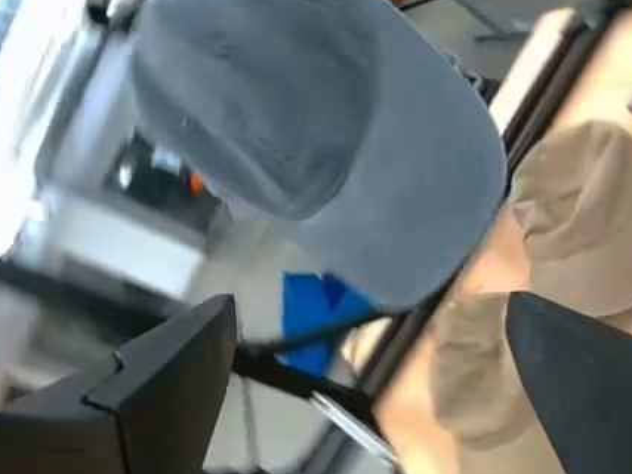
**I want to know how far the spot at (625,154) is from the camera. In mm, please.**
518 mm

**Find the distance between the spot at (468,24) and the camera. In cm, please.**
313.6 cm

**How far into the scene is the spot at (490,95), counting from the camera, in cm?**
235.1 cm

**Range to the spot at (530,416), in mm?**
498 mm

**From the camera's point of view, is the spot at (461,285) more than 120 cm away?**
no

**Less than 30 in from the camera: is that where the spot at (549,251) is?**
yes

